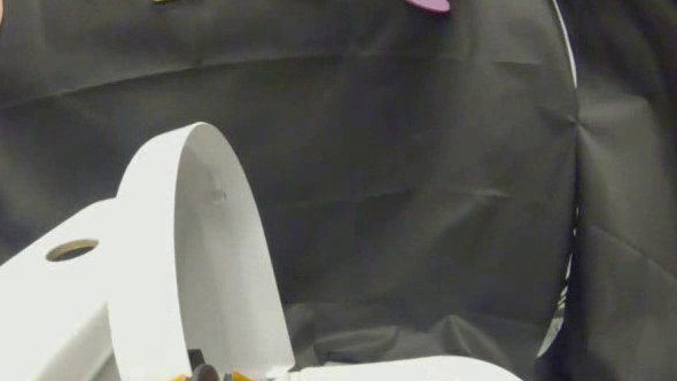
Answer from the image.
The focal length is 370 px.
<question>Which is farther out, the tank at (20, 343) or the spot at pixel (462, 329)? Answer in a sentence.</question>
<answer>Out of the tank at (20, 343) and the spot at pixel (462, 329), the one further from the camera is the spot at pixel (462, 329).</answer>
